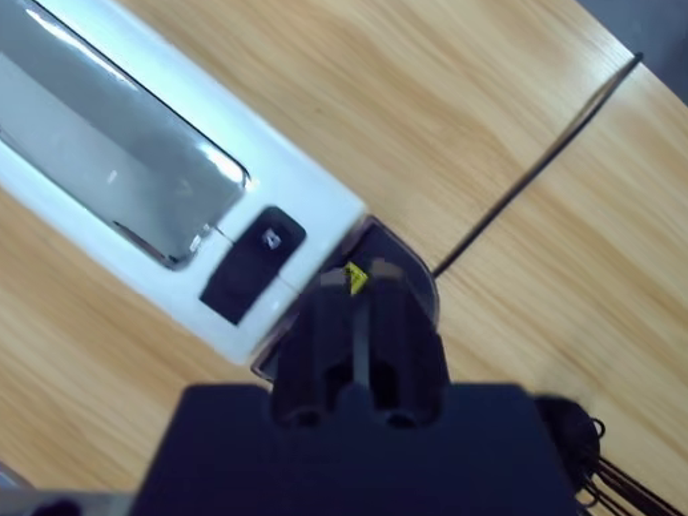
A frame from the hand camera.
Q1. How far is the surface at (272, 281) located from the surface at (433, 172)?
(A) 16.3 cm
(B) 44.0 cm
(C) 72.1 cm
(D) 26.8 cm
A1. (D)

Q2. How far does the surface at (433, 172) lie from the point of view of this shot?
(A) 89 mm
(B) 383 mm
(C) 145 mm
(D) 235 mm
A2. (B)

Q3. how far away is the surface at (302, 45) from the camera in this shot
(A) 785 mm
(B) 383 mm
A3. (B)

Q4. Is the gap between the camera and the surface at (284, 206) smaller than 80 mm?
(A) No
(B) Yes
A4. (A)

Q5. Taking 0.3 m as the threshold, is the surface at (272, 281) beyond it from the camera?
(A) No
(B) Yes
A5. (A)

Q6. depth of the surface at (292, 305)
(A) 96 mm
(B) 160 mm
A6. (B)

